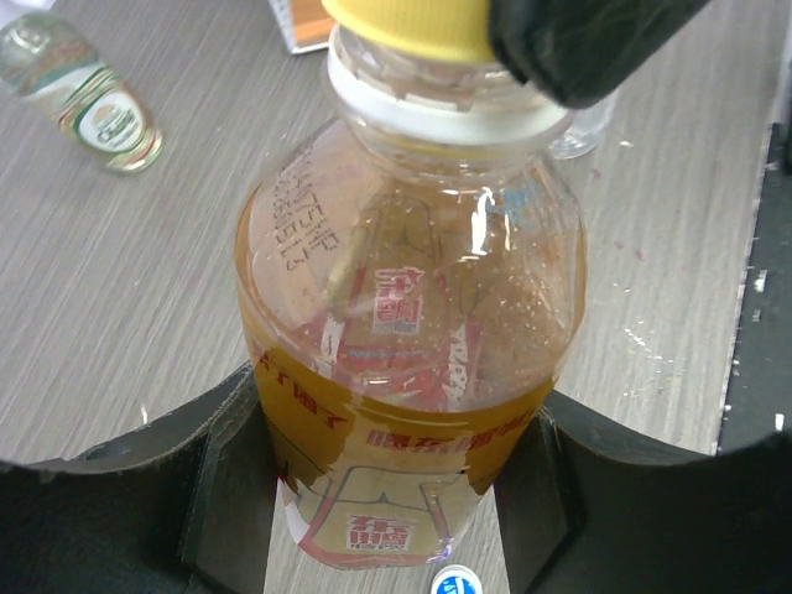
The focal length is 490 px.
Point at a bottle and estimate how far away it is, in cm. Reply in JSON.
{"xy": [51, 67], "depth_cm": 33.0}
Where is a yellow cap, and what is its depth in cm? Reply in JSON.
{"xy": [436, 30], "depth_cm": 4.8}
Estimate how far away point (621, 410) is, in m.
0.312
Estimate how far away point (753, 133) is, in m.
0.361
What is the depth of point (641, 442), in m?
0.077
